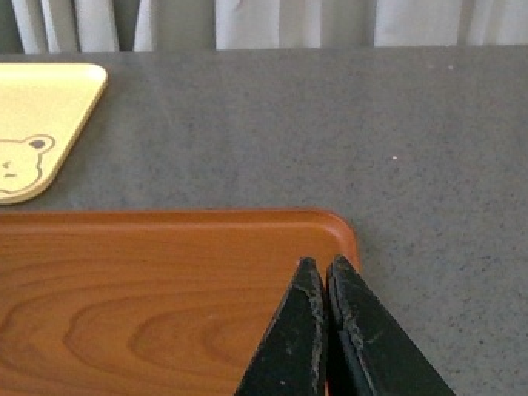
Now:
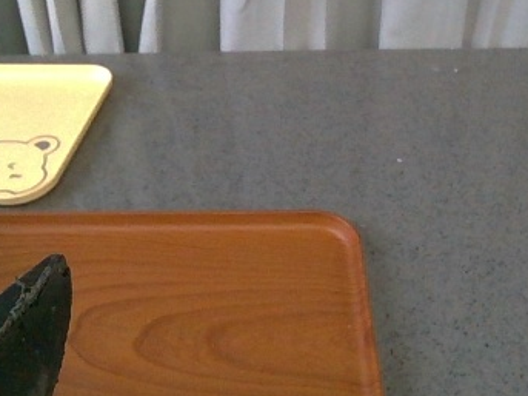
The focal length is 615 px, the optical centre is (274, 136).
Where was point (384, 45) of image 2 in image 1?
[379, 42]
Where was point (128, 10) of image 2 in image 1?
[123, 9]
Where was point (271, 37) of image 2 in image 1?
[267, 35]
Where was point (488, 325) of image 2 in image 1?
[483, 322]
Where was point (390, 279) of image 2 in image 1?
[385, 276]
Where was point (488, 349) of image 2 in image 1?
[483, 345]
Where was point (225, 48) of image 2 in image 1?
[220, 46]
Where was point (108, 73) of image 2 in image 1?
[103, 71]
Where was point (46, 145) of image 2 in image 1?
[41, 144]
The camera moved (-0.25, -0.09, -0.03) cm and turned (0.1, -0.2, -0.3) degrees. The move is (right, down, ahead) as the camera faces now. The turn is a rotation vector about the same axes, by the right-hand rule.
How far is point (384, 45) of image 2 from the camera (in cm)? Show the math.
Same point in image 1: (379, 42)
Lens distortion: small
Without the rotation = (379, 42) rotated by (-0.1, 0.2, 0.3) degrees = (382, 44)
Disparity in x = 382 - 384 = -2 px, too small to triangulate
Depth ≈ 70.1 cm
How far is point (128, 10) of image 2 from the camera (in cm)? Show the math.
Same point in image 1: (123, 9)
Lens distortion: small
Without the rotation = (123, 9) rotated by (-0.1, 0.2, 0.3) degrees = (126, 9)
Disparity in x = 126 - 128 = -2 px, too small to triangulate
Depth ≈ 69.9 cm
